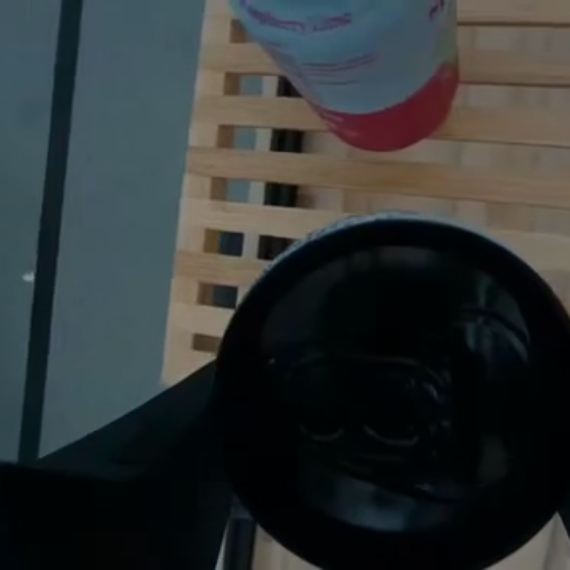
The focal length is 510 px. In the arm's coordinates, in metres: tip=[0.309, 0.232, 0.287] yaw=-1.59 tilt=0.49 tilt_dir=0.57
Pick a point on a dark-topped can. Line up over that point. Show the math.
Dark-topped can: at (401, 390)
Spot straight below the gripper: (400, 379)
Error right in the picture: about 0.006 m
Error up in the picture: about 0.001 m
Picture right, in the arm's axes = (cos(yaw), sin(yaw)) = (cos(-1.59), sin(-1.59)) = (-0.019, -1.000)
Picture up, in the arm's axes = (-sin(yaw), cos(yaw)) = (1.000, -0.019)
Move = error right * picture right + error up * picture up = 0.006 * (-0.019, -1.000) + 0.001 * (1.000, -0.019) = (0.001, -0.006) m
Target = tip + move = (0.309, 0.232) + (0.001, -0.006) = (0.310, 0.226) m
Length of the move = sqrt(0.001^2 + (-0.006)^2) = 0.006 m
Lined up before the move (within 0.02 m)? 0.006 < 0.02, so yes
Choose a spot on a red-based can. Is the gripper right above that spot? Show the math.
Red-based can: at (350, 72)
Spot straight below the gripper: (400, 379)
Error right in the picture: about -0.021 m
Error up in the picture: about 0.085 m
Picture right, in the arm's axes = (cos(yaw), sin(yaw)) = (cos(-1.59), sin(-1.59)) = (-0.019, -1.000)
Picture up, in the arm's axes = (-sin(yaw), cos(yaw)) = (1.000, -0.019)
Move = error right * picture right + error up * picture up = -0.021 * (-0.019, -1.000) + 0.085 * (1.000, -0.019) = (0.085, 0.019) m
Target = tip + move = (0.309, 0.232) + (0.085, 0.019) = (0.394, 0.251) m
Length of the move = sqrt(0.085^2 + 0.019^2) = 0.087 m
Lined up (within 0.02 m)? 0.087 >= 0.02, so no
